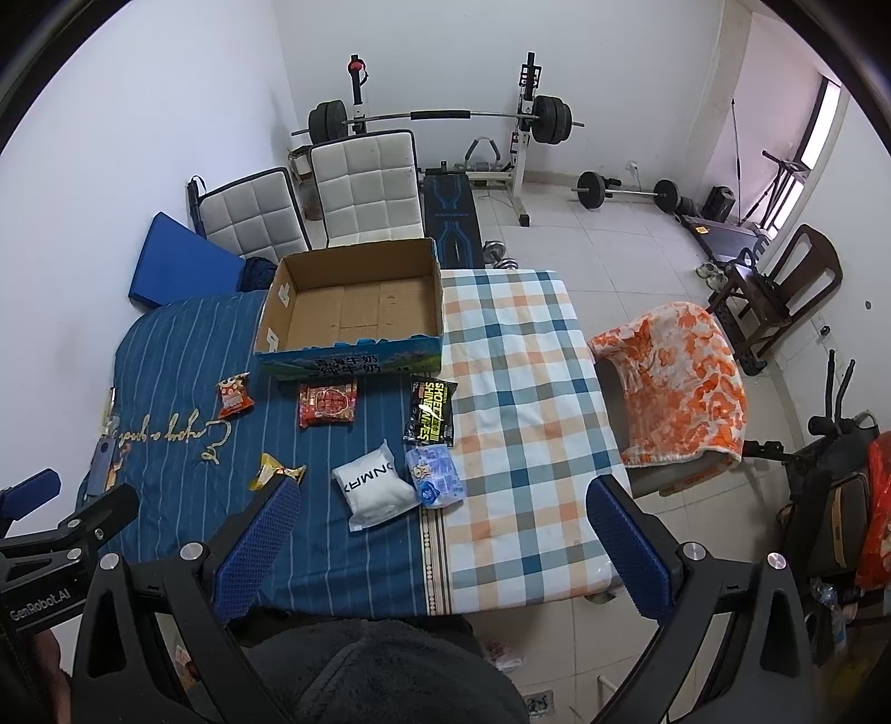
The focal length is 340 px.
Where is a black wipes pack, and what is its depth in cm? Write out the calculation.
Location: (430, 411)
Edge pixels: (410, 410), (452, 413)
Size in pixels = √((452 − 410)² + (413 − 410)²) = 42 px
Actual size ≈ 7.0 cm
Distance = focal length × actual size ÷ size in pixels = 340 × 7.0 ÷ 42 = 56.7 cm
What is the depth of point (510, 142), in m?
1.885
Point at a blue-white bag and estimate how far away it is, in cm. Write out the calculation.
Location: (435, 475)
Edge pixels: (424, 446), (447, 507)
Size in pixels = √((447 − 424)² + (507 − 446)²) = 65 px
Actual size ≈ 9.7 cm
Distance = focal length × actual size ÷ size in pixels = 340 × 9.7 ÷ 65 = 50.7 cm
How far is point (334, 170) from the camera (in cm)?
107.0
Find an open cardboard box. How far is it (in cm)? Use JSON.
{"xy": [357, 304], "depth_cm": 70.8}
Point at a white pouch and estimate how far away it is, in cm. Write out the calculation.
Location: (372, 483)
Edge pixels: (355, 459), (388, 521)
Size in pixels = √((388 − 355)² + (521 − 459)²) = 70 px
Actual size ≈ 10.7 cm
Distance = focal length × actual size ÷ size in pixels = 340 × 10.7 ÷ 70 = 52.0 cm
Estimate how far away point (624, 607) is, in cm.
94.2
